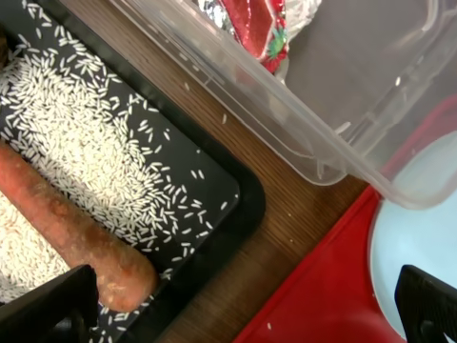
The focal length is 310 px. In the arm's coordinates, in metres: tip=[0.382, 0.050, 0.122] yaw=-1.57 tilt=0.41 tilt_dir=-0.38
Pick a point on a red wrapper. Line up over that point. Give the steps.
Red wrapper: at (263, 24)
Where the gripper would land: (218, 205)
Error right in the picture ≈ 0.022 m
Error up in the picture ≈ 0.112 m
Picture right, in the arm's axes = (cos(yaw), sin(yaw)) = (cos(-1.57), sin(-1.57)) = (0.001, -1.000)
Picture up, in the arm's axes = (-sin(yaw), cos(yaw)) = (1.000, 0.001)
Move = error right * picture right + error up * picture up = 0.022 * (0.001, -1.000) + 0.112 * (1.000, 0.001) = (0.112, -0.022) m
New position = tip + move = (0.382, 0.050) + (0.112, -0.022) = (0.494, 0.028) m
Length of the move = sqrt(0.112^2 + (-0.022)^2) = 0.114 m
Lined up to begin with (within 0.02 m)? 0.114 >= 0.02, so no
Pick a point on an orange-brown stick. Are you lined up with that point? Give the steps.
Orange-brown stick: at (58, 224)
Where the gripper would land: (218, 205)
Error right in the picture ≈ -0.097 m
Error up in the picture ≈ -0.006 m
Picture right, in the arm's axes = (cos(yaw), sin(yaw)) = (cos(-1.57), sin(-1.57)) = (0.001, -1.000)
Picture up, in the arm's axes = (-sin(yaw), cos(yaw)) = (1.000, 0.001)
Move = error right * picture right + error up * picture up = -0.097 * (0.001, -1.000) + (-0.006) * (1.000, 0.001) = (-0.006, 0.097) m
New position = tip + move = (0.382, 0.050) + (-0.006, 0.097) = (0.376, 0.147) m
Length of the move = sqrt((-0.006)^2 + 0.097^2) = 0.097 m
Lined up (within 0.02 m)? 0.097 >= 0.02, so no
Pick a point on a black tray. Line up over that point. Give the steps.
Black tray: at (244, 205)
Where the gripper would land: (218, 205)
Error right in the picture ≈ 0.018 m
Error up in the picture ≈ 0.000 m
Picture right, in the arm's axes = (cos(yaw), sin(yaw)) = (cos(-1.57), sin(-1.57)) = (0.001, -1.000)
Picture up, in the arm's axes = (-sin(yaw), cos(yaw)) = (1.000, 0.001)
Move = error right * picture right + error up * picture up = 0.018 * (0.001, -1.000) + 0.000 * (1.000, 0.001) = (0.000, -0.018) m
New position = tip + move = (0.382, 0.050) + (0.000, -0.018) = (0.382, 0.032) m
Length of the move = sqrt(0.000^2 + (-0.018)^2) = 0.018 m
Lined up to begin with (within 0.02 m)? 0.018 < 0.02, so yes
